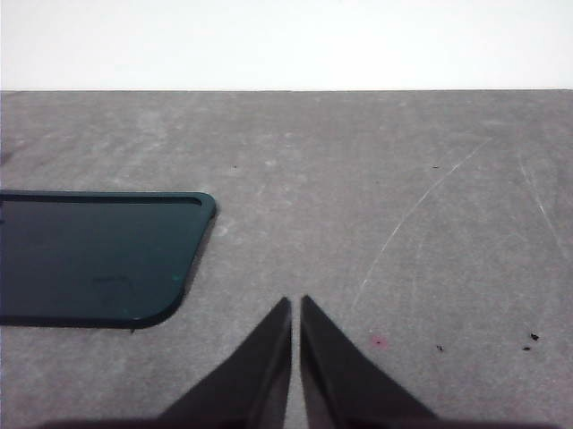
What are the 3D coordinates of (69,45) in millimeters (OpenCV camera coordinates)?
(-364, -274, 658)

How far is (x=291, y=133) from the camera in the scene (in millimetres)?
532

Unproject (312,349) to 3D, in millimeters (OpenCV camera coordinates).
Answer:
(4, 31, 91)

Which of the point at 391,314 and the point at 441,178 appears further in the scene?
the point at 441,178

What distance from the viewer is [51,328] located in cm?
26.5

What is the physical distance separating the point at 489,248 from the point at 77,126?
0.54 meters

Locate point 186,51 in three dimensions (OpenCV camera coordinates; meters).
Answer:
(-0.172, -0.262, 0.654)

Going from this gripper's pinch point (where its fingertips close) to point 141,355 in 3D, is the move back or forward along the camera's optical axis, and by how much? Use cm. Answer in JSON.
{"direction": "forward", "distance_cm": 12.4}

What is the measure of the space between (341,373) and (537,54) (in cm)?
71.7

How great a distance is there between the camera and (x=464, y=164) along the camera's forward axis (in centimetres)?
45.0

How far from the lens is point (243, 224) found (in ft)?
1.19

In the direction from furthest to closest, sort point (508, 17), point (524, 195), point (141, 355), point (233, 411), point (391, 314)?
point (508, 17) > point (524, 195) > point (391, 314) > point (141, 355) > point (233, 411)

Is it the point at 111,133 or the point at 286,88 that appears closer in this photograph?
the point at 111,133

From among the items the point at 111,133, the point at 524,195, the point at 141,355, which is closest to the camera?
the point at 141,355

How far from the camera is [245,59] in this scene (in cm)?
65.5

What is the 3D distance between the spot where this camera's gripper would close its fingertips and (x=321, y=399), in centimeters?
3.9

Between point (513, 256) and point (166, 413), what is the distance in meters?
0.32

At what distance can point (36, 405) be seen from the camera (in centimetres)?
22.0

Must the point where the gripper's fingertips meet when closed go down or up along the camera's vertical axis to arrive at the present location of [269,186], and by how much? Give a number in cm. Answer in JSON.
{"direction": "up", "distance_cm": 5.8}

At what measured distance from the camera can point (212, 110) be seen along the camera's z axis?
61.0 centimetres

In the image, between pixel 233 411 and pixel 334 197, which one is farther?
pixel 334 197

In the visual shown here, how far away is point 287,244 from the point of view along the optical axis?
1.104 feet

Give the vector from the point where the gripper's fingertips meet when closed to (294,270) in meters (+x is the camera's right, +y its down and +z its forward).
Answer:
(-0.001, 0.014, 0.186)

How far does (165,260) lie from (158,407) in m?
0.12

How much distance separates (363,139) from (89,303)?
1.188ft

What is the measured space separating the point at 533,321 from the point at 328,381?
0.794 ft

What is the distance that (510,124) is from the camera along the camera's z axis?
0.55 m
